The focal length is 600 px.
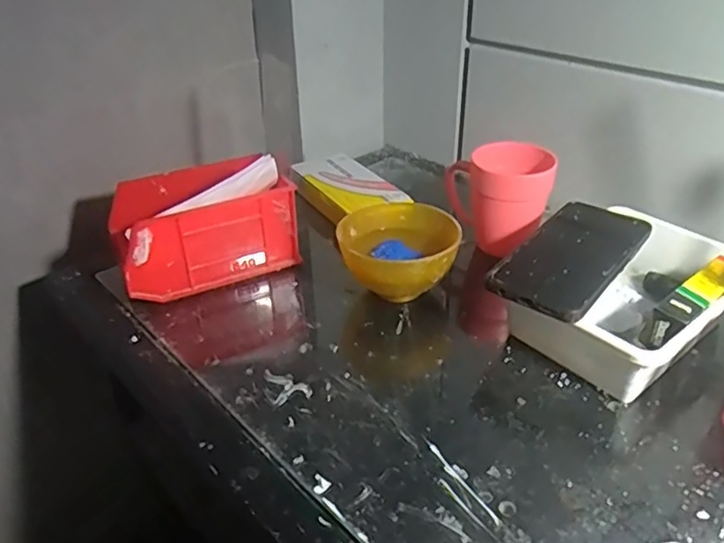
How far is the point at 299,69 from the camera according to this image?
72.6 centimetres

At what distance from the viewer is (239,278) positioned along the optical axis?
576 mm

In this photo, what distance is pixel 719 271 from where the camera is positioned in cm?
46.6

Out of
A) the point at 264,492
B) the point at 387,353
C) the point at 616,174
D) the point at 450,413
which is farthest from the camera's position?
the point at 616,174

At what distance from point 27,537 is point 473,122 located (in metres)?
0.724

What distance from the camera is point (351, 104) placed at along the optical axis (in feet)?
2.617

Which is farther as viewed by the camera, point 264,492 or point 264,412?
point 264,412

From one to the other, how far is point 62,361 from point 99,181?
20.4 centimetres

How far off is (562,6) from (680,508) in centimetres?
56.8

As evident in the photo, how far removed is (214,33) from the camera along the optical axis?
0.717m

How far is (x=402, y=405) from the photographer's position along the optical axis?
449 millimetres

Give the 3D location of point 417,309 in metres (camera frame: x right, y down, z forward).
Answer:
(0.051, 0.035, 0.549)

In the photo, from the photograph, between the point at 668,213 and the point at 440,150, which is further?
the point at 440,150

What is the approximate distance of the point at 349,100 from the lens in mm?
793

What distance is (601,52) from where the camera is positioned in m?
0.734

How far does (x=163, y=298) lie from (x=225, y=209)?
0.332 ft

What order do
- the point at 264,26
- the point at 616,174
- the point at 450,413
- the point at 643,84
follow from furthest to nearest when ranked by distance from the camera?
1. the point at 264,26
2. the point at 616,174
3. the point at 643,84
4. the point at 450,413

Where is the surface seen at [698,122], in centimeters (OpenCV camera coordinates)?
(31.9, -14.1, 56.8)

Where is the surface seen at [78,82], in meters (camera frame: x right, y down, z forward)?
(-0.279, -0.186, 0.590)

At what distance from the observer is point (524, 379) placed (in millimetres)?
469

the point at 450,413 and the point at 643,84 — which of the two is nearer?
the point at 450,413

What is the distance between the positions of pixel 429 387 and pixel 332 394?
2.97 inches

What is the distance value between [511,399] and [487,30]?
17.98 inches
